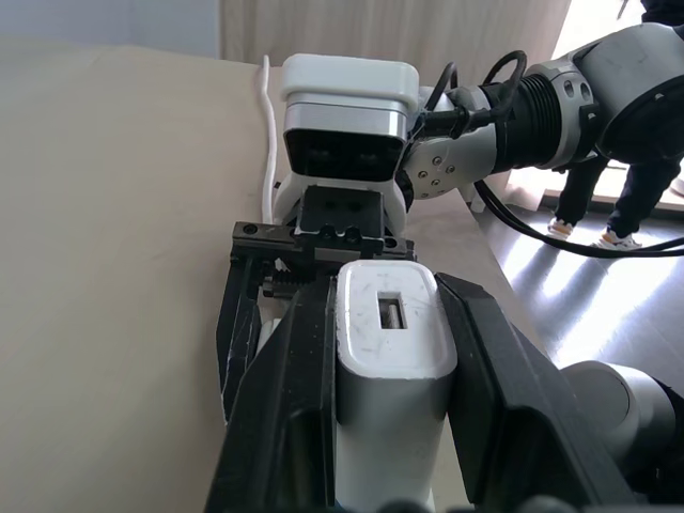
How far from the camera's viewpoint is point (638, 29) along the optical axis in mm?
250

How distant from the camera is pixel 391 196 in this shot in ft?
0.624

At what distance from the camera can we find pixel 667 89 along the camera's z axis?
22.7 centimetres

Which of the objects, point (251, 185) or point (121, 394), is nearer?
point (121, 394)

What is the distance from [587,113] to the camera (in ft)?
0.801

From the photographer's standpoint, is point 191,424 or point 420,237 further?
point 420,237

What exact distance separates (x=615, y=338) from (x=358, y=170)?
1.383 metres

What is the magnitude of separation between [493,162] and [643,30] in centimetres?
11.6

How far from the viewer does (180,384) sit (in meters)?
0.178

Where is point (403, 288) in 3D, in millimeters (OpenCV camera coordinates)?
(13, 6, 90)

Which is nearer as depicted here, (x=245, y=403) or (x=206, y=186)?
(x=245, y=403)

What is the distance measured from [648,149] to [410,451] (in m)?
0.261

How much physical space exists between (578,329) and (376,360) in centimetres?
139.9

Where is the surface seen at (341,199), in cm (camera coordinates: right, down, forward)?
(0.0, -2.5, 18.0)

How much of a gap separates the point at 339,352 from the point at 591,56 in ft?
0.922

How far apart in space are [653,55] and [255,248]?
24.9cm

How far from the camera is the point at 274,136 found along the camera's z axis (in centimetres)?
39.4

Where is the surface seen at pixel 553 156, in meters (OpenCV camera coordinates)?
(0.133, -0.065, 0.263)

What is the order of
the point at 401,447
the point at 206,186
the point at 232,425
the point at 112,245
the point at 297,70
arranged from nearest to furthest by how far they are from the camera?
1. the point at 232,425
2. the point at 401,447
3. the point at 297,70
4. the point at 112,245
5. the point at 206,186

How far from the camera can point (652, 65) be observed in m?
0.234

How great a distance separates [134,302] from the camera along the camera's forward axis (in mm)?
212

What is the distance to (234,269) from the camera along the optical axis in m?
0.173

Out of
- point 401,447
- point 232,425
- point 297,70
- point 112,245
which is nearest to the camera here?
point 232,425
